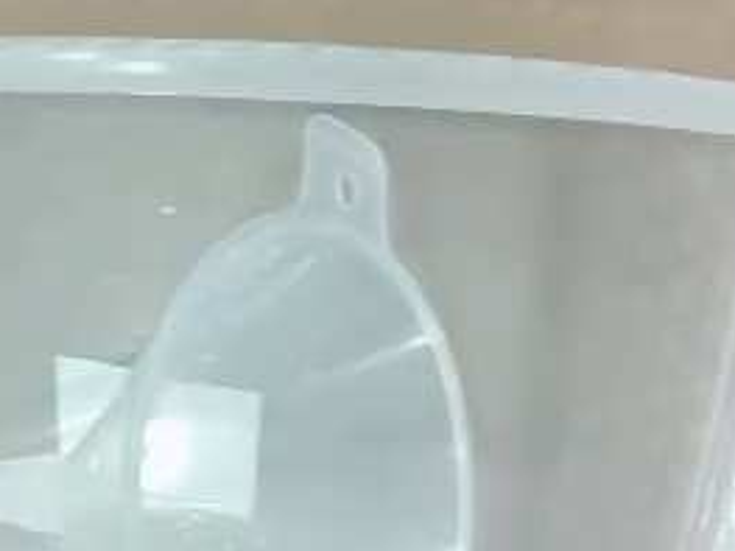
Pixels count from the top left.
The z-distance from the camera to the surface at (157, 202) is 21.4cm.
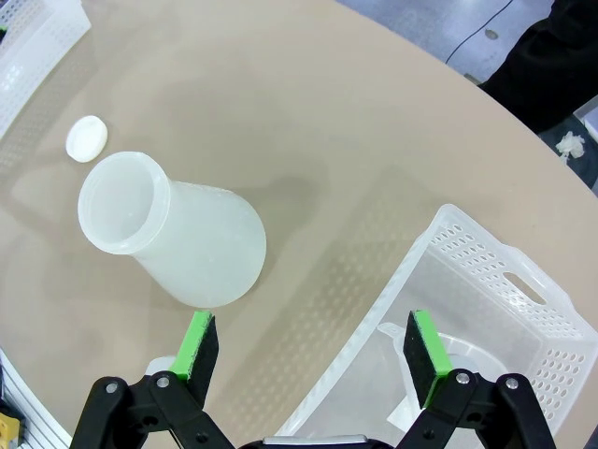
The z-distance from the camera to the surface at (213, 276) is 23.4cm.
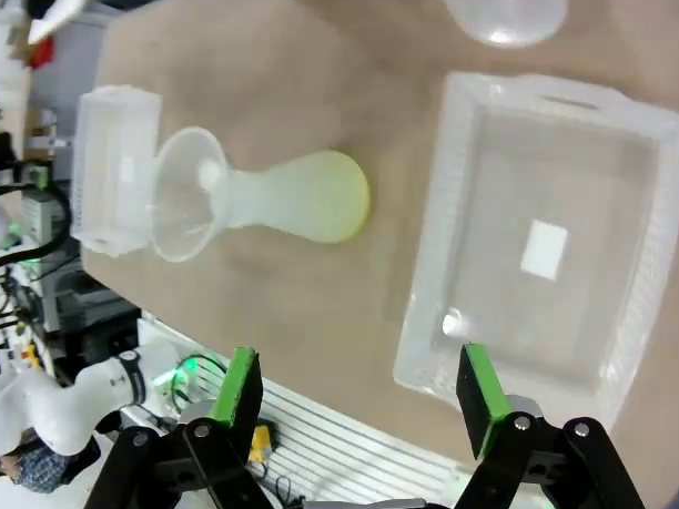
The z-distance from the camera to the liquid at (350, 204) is 41.3cm.
